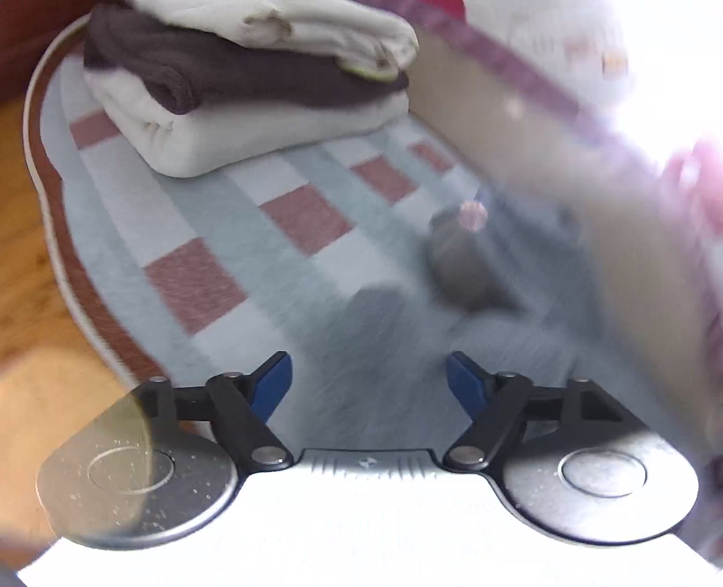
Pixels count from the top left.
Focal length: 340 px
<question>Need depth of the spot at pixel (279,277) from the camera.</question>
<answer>Its depth is about 10.5 in.</answer>
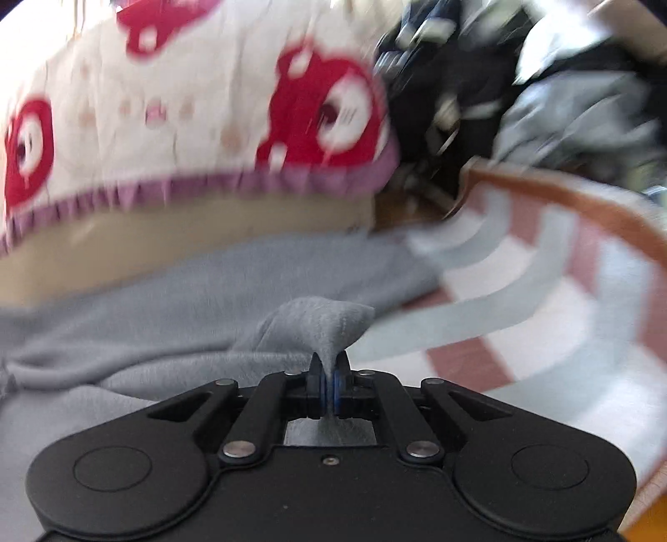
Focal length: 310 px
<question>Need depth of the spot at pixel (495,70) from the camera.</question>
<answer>Its depth is about 11.0 in.</answer>
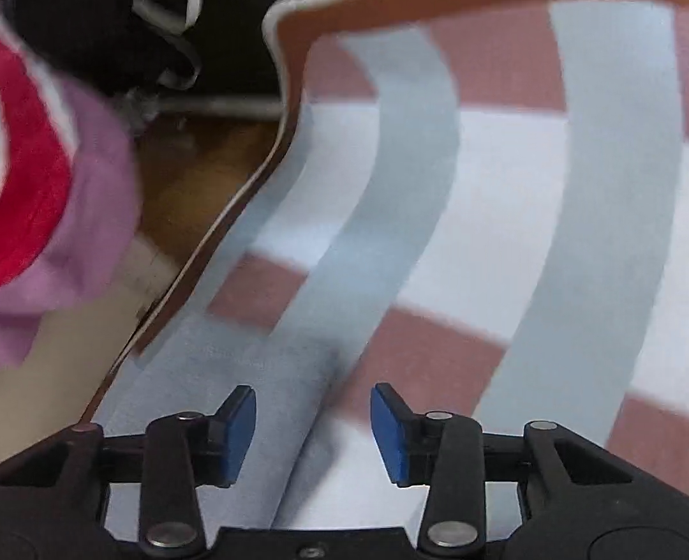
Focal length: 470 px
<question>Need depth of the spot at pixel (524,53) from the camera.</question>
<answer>Its depth is about 7.3 in.</answer>
